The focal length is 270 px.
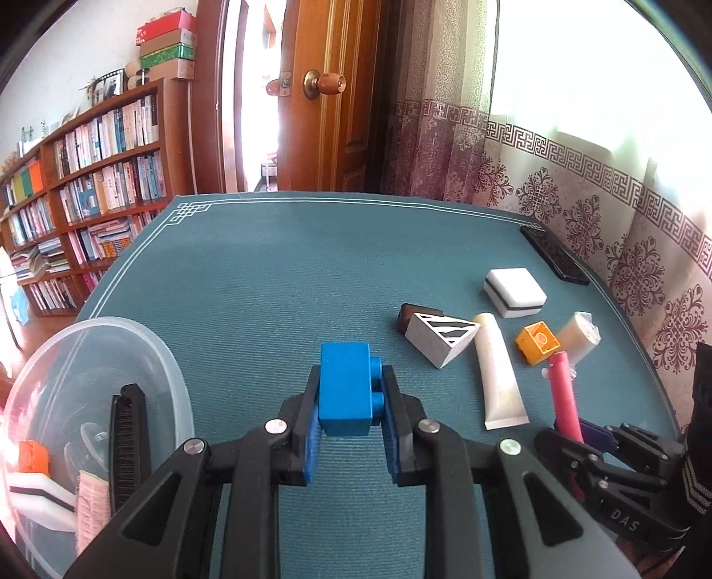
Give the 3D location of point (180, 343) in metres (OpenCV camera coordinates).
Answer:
(-0.143, 0.032, 0.196)

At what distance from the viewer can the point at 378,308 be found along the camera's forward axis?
9.67 inches

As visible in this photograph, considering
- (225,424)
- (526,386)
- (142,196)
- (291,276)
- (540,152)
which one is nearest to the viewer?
(225,424)

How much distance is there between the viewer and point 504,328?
237 millimetres

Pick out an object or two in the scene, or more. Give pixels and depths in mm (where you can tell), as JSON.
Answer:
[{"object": "blue toy brick", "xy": [346, 392], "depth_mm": 94}, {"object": "white tube", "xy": [498, 374], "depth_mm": 180}, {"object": "clear plastic container", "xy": [174, 379]}, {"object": "brown block", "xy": [407, 314], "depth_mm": 215}, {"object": "striped white wedge", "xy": [440, 336], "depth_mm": 187}, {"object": "black comb", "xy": [127, 445]}]

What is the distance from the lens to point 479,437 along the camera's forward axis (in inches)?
6.25

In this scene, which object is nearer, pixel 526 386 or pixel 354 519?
pixel 354 519

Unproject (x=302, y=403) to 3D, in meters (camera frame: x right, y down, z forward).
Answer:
(-0.017, 0.034, 0.089)

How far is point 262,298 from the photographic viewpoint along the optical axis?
0.244m

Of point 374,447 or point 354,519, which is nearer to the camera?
point 354,519

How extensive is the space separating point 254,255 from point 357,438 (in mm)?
226

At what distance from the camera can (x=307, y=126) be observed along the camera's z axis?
0.502m

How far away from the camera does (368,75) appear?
2.082ft

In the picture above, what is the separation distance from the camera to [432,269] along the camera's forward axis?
0.985 ft

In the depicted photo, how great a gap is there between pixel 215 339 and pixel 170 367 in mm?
63

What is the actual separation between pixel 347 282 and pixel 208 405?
17.2cm

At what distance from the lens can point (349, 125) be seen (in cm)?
66.9

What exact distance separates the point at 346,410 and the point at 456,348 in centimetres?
13.0
